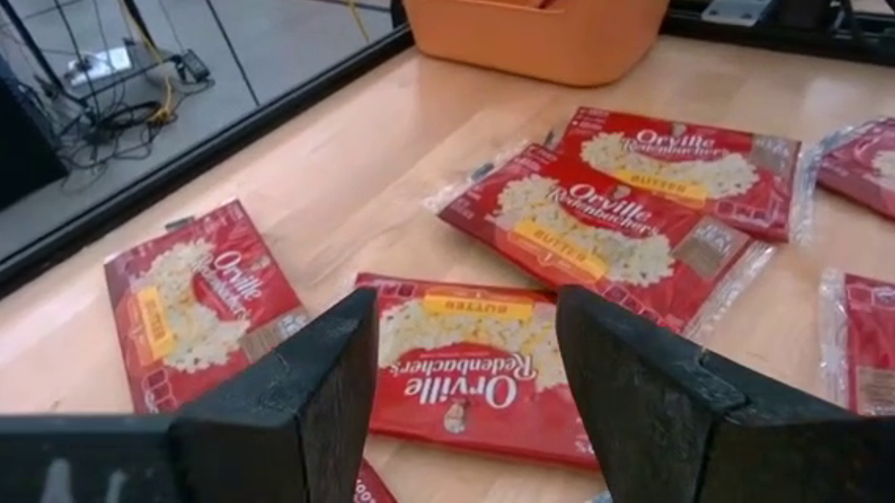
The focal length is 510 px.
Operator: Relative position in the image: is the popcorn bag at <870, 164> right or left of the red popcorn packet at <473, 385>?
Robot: right
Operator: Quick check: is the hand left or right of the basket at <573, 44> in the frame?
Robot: left
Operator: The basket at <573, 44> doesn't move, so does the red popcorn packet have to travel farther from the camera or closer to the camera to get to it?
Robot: farther
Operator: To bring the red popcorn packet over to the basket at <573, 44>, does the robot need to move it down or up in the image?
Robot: up
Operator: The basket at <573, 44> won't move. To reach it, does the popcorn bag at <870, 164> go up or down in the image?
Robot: up
